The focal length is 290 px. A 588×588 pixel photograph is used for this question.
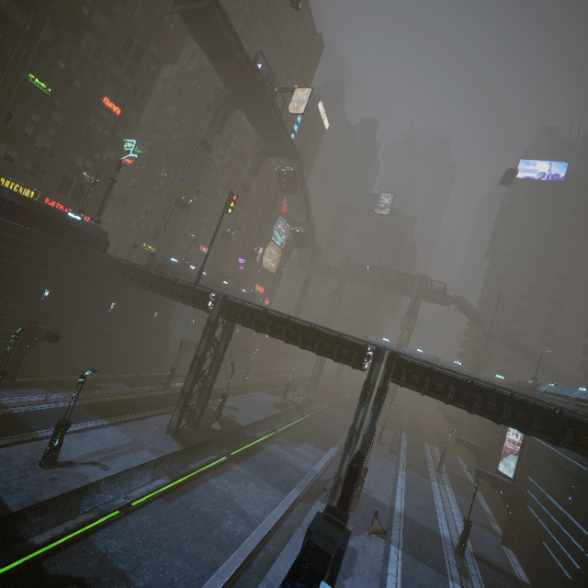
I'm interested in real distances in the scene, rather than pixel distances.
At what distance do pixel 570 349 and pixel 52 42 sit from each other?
116 m

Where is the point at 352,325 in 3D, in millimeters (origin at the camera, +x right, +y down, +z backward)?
(15701, 8531, -79125)

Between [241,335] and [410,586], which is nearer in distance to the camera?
[410,586]

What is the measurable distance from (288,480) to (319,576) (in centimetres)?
1624

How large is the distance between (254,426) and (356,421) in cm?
1728

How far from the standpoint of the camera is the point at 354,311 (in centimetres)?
7956

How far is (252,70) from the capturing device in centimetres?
3578

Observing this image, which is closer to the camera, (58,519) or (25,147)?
(58,519)

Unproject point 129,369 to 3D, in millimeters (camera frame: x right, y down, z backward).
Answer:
(-19019, 8741, -33906)

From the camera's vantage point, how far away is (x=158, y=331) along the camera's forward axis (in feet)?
118

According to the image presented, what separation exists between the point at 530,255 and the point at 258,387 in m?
68.8

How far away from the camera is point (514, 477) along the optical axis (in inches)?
1040

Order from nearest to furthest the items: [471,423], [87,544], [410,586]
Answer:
[87,544] → [410,586] → [471,423]

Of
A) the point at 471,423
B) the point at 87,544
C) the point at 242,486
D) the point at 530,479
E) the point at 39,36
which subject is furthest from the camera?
the point at 471,423

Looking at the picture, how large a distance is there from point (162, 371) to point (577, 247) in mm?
87425

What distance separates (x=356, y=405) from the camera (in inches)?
2581

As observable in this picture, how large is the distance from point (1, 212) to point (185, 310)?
20726mm

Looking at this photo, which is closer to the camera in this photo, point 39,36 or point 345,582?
point 345,582

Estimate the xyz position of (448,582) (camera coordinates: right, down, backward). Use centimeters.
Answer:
(933, 1741, -1772)

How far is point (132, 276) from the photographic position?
28312 millimetres

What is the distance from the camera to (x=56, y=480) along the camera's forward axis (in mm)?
15219

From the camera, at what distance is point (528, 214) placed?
2776 inches

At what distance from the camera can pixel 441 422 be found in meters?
76.3
